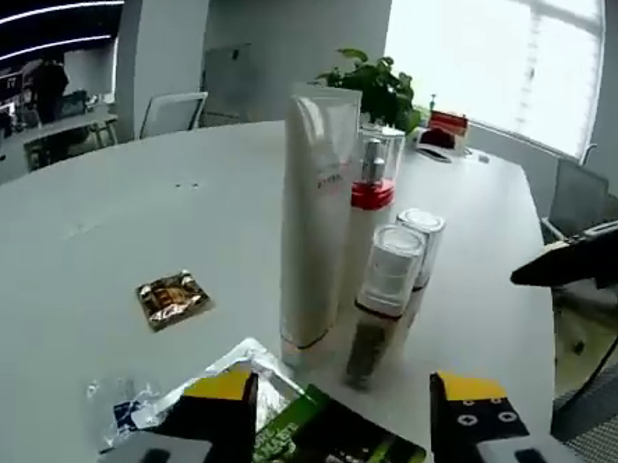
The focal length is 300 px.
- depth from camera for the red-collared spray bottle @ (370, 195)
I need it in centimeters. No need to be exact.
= 18
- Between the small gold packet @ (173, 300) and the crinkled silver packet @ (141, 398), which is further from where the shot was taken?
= small gold packet
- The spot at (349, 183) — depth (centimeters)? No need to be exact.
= 16
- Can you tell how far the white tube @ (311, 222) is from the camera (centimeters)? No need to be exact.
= 14
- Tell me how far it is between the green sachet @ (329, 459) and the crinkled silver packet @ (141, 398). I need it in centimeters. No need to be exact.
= 14
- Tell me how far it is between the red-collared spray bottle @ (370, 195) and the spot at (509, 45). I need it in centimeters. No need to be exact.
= 241
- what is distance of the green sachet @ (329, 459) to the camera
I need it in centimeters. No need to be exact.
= 14
